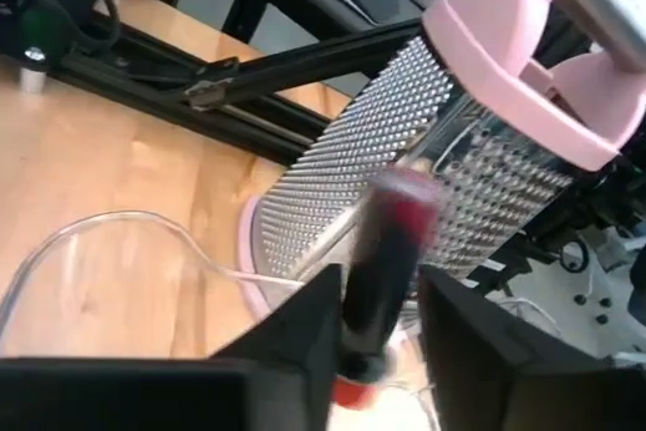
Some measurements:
If the small dark-red bottle at [383, 252] and the pink metal grater at [486, 131] swapped places, would the small dark-red bottle at [383, 252] end up farther left in the picture?
no
If you scatter-plot the objects' pixel coordinates on matplotlib's default y-up axes without inverting them, which of the pink metal grater at [486, 131] or the small dark-red bottle at [383, 252] is plotted higher?
the small dark-red bottle
Cutting a taut straight cable from the camera to each object, which object, the small dark-red bottle at [383, 252] or the pink metal grater at [486, 131], gets the longer cable?
the pink metal grater
If the camera were pointing due south, would the small dark-red bottle at [383, 252] be east or west of the pink metal grater at [486, 131]?
east
